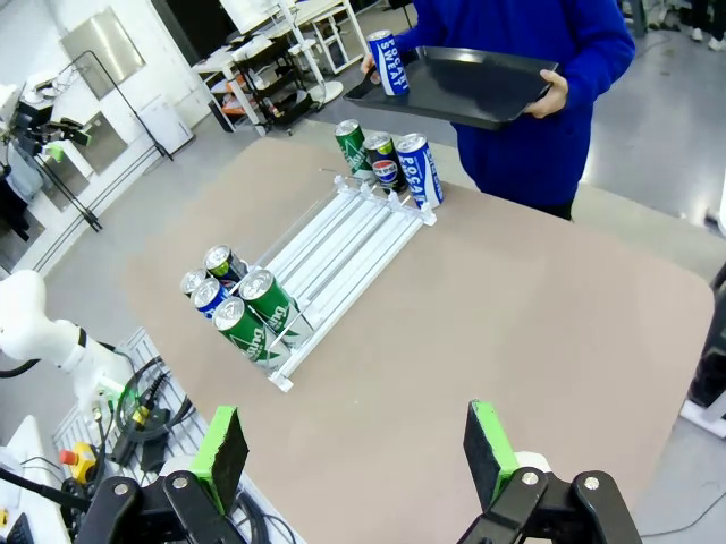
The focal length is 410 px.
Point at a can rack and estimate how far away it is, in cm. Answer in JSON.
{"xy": [342, 244], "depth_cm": 72.7}
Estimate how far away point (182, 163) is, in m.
3.555
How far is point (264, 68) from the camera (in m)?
3.128
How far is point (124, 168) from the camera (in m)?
3.726
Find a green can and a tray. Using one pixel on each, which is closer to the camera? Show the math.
Green can: at (233, 317), depth ~ 51.3 cm
Tray: at (482, 90), depth ~ 61.7 cm
Compare the depths: 51.3 < 61.7
Closer to the camera: green can
